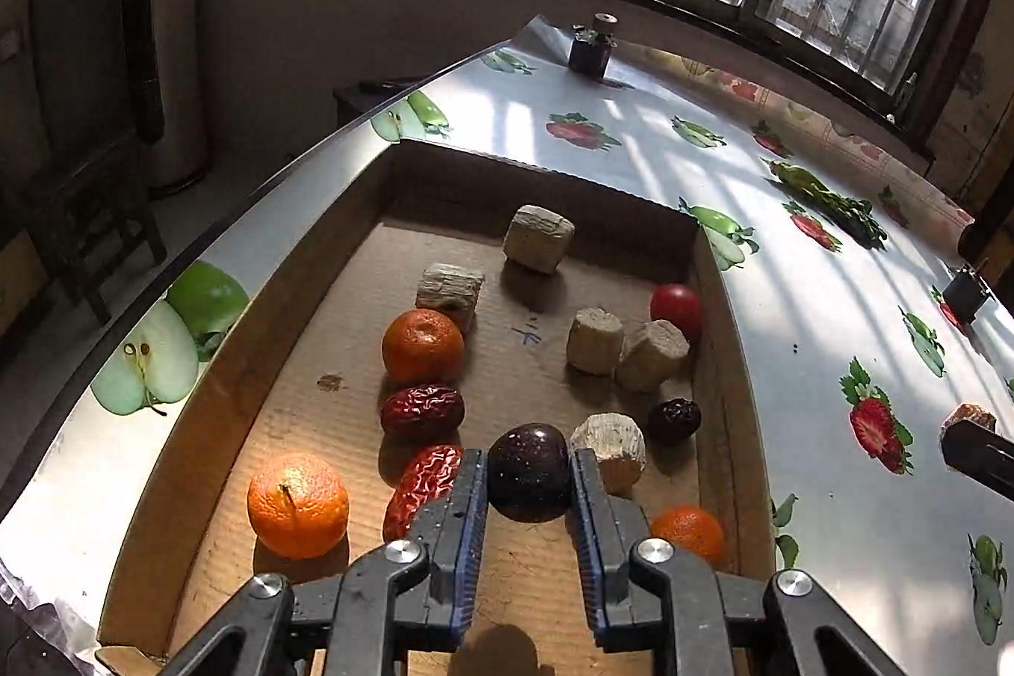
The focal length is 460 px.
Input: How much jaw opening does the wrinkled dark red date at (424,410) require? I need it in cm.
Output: 1.9 centimeters
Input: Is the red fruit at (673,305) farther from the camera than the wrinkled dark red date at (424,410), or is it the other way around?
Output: The red fruit
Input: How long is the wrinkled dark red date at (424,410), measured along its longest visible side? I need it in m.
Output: 0.031 meters
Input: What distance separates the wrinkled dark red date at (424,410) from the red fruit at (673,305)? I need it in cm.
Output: 13.7 centimeters
